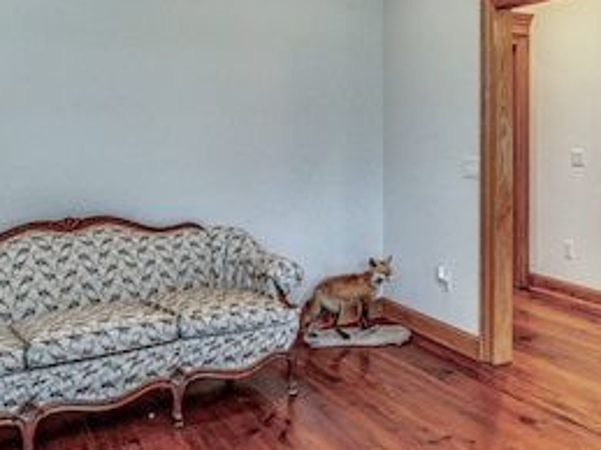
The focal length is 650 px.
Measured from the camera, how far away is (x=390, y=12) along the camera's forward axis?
4670 mm

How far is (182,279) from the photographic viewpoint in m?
4.11

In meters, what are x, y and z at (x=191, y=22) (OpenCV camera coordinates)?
(-0.68, -1.32, 4.22)

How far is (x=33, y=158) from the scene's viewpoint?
3.99 meters

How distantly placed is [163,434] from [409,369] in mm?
1408

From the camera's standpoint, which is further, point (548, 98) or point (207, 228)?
point (548, 98)

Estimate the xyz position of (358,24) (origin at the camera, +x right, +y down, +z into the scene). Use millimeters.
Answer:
(443, -1503, 4705)

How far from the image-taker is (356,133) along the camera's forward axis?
4.81 m

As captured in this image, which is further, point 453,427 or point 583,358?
point 583,358

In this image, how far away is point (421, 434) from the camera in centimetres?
317

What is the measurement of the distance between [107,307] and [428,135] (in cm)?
222

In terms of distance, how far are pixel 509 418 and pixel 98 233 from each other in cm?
248

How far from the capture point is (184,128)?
14.1ft

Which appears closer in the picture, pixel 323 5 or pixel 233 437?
pixel 233 437

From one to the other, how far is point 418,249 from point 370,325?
679 mm

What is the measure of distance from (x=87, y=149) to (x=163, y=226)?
0.65 m

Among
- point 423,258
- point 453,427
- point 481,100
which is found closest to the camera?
point 453,427

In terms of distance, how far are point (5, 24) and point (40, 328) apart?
170 centimetres

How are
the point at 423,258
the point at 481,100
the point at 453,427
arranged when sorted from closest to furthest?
the point at 453,427 → the point at 481,100 → the point at 423,258

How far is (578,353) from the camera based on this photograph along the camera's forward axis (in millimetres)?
4108

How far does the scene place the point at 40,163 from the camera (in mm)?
4004

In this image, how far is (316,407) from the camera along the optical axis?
355 centimetres

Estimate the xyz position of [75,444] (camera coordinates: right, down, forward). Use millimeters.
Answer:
(-994, 976, 3372)
